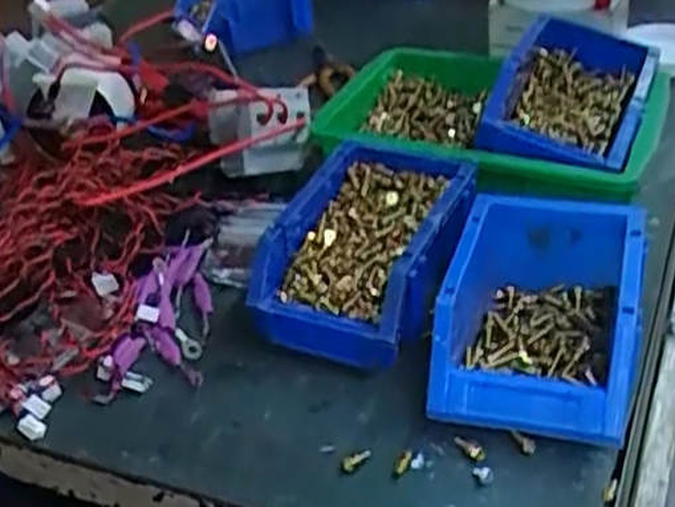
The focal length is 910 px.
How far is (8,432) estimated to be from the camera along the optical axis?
546mm

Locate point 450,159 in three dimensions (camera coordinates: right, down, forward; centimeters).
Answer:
(7.9, -6.6, 63.5)

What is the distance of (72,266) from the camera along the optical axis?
628 mm

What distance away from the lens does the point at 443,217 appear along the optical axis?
1.855ft

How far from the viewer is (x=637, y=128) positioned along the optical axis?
670mm

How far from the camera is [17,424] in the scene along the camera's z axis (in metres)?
0.54

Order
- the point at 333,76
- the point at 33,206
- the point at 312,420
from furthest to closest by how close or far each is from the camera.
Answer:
1. the point at 333,76
2. the point at 33,206
3. the point at 312,420

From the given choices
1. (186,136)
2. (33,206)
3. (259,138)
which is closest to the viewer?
(33,206)

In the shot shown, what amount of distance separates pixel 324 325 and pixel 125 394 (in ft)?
0.43

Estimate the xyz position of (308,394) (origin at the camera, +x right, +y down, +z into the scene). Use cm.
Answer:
(-1.8, 8.6, 55.2)

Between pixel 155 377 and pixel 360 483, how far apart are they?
6.26 inches

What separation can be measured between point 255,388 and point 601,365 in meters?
0.21

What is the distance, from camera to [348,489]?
49.7 cm

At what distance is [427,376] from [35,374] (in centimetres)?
24.6

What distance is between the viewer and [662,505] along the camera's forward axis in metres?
0.49

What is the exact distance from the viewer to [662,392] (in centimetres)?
55.7

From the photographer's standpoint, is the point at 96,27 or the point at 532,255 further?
the point at 96,27

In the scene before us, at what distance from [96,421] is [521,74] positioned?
1.392 ft

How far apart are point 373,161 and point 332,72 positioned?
26.8 centimetres

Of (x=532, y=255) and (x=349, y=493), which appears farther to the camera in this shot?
(x=532, y=255)

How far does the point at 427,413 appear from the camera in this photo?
50.9cm

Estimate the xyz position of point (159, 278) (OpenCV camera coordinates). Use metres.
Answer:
(-0.126, 0.017, 0.646)

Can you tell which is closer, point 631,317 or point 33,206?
point 631,317
